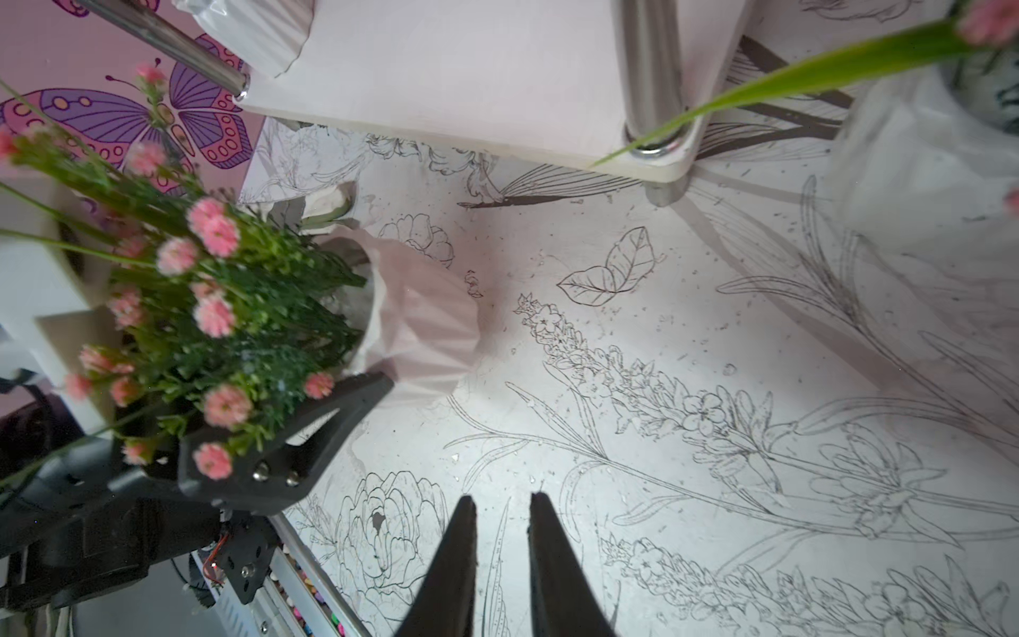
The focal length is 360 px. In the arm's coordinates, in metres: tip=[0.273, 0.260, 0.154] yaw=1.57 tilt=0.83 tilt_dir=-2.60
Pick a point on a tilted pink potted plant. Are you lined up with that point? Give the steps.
Tilted pink potted plant: pixel (424, 326)
Going straight down, the gripper lands at: (618, 452)
Offset right in the image ≈ -0.074 m
Offset up in the image ≈ 0.063 m
Image right, in the arm's axes = (cos(yaw), sin(yaw)) = (cos(1.57), sin(1.57)) = (0.001, 1.000)
Image up, in the arm's axes = (-sin(yaw), cos(yaw)) = (-1.000, 0.001)
Move = offset right × image right + offset up × image up = -0.074 × (0.001, 1.000) + 0.063 × (-1.000, 0.001) = (-0.063, -0.074) m
New position = tip + move = (0.273, 0.260) + (-0.063, -0.074) = (0.210, 0.186) m
Length of the move = √((-0.063)² + (-0.074)²) = 0.097 m
Lined up (within 0.02 m)? 0.097 ≥ 0.02, so no
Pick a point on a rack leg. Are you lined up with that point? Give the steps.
Rack leg: pixel (651, 66)
Going straight down, the gripper lands at: (618, 452)
Offset right in the image ≈ 0.045 m
Offset up in the image ≈ 0.138 m
Image right, in the arm's axes = (cos(yaw), sin(yaw)) = (cos(1.57), sin(1.57)) = (0.001, 1.000)
Image up, in the arm's axes = (-sin(yaw), cos(yaw)) = (-1.000, 0.001)
Move = offset right × image right + offset up × image up = 0.045 × (0.001, 1.000) + 0.138 × (-1.000, 0.001) = (-0.138, 0.045) m
New position = tip + move = (0.273, 0.260) + (-0.138, 0.045) = (0.135, 0.305) m
Length of the move = √((-0.138)² + 0.045²) = 0.145 m
Lined up (within 0.02 m)? 0.145 ≥ 0.02, so no
